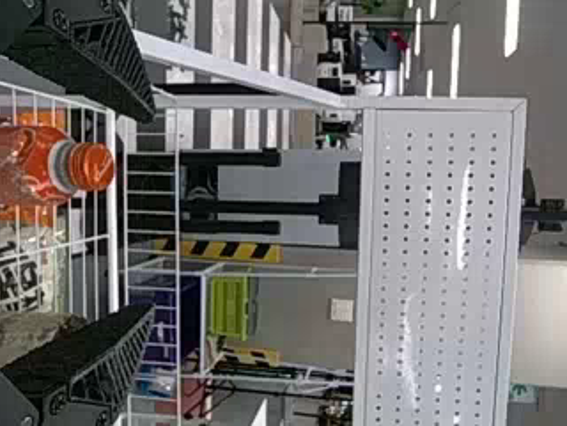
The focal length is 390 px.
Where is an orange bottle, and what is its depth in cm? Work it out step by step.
Position in the image: (36, 165)
Edges: (49, 126), (49, 205)
Size in the image = 205 - 126 = 79 px
True size ≈ 6.0 cm
Depth = focal length * true size / size in the image = 390 * 6.0 / 79 = 29.6 cm
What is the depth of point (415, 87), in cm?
719.0
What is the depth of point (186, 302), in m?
1.976
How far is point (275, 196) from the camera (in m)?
2.236
